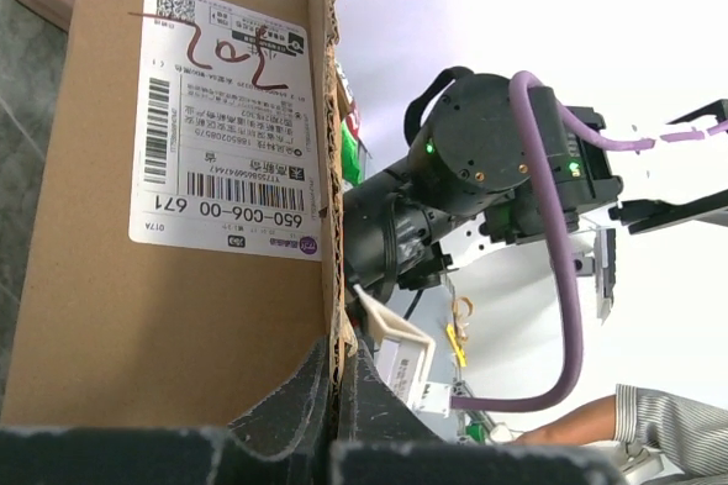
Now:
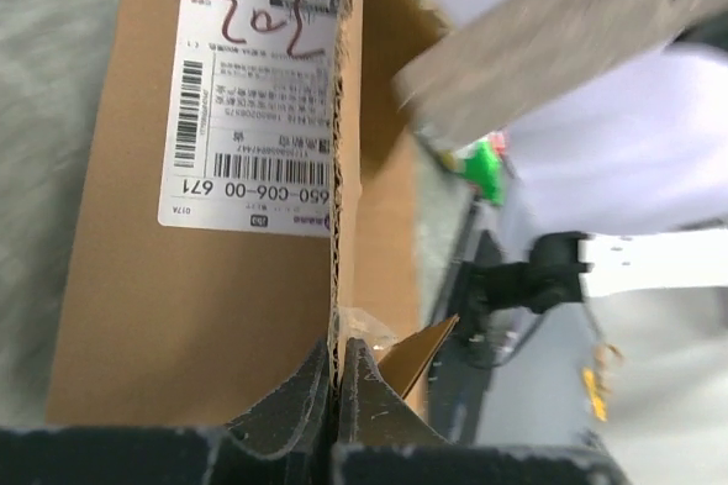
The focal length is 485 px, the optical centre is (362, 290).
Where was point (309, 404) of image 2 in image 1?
on the gripper
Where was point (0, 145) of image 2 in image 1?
out of view
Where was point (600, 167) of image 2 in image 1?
hidden
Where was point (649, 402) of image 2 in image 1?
[498, 341]
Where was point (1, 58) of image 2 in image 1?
out of view
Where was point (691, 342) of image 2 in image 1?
[527, 284]
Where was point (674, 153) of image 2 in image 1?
hidden
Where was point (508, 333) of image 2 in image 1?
hidden
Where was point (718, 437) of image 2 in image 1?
[552, 359]
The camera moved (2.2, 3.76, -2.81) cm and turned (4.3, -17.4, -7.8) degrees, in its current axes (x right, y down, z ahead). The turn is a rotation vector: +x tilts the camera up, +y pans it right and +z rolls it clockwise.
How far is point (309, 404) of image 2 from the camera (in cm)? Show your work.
Match in image 1: it moves with the camera, so can't triangulate
Depth by eye ≈ 9.1 cm
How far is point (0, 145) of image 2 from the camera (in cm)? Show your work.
Match in image 1: out of view, so can't triangulate
Depth by eye ≈ 26.8 cm
